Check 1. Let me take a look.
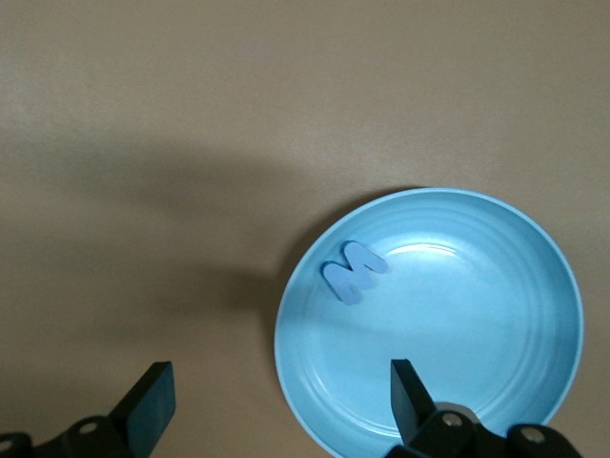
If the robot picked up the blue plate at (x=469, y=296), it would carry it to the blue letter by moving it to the left in the frame.
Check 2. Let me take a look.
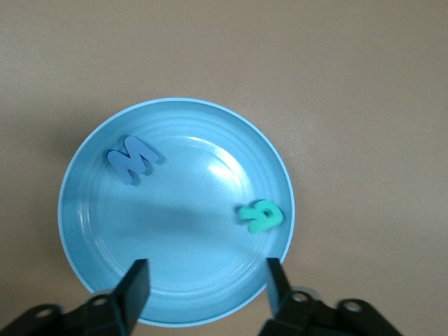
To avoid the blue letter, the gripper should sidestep right.
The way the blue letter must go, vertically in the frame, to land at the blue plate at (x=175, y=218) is down.
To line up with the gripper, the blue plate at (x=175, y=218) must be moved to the right in this image.
